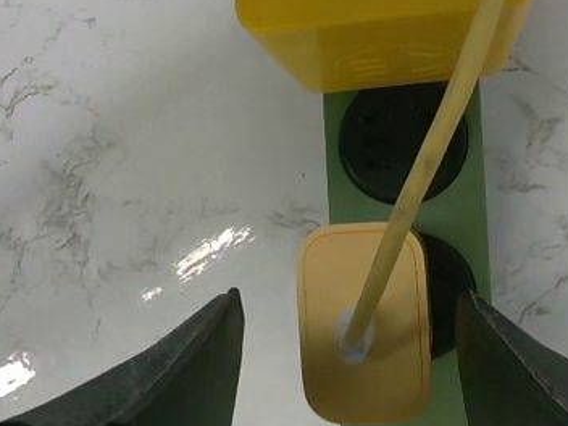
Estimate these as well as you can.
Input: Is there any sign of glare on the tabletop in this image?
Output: Yes, bright reflections of light are visible on the left side of the glossy surface.
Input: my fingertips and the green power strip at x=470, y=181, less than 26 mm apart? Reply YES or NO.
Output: NO.
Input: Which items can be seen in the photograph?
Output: Yellow container, green strip with black round parts, tan rounded block with pale rod, dark gripper fingers, marbled surface
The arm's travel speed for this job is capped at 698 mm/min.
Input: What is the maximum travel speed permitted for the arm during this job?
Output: The maximum permitted travel speed is 698 mm/min.
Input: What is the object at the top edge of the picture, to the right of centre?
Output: It appears to be a yellow plastic container, only part of which is in view.
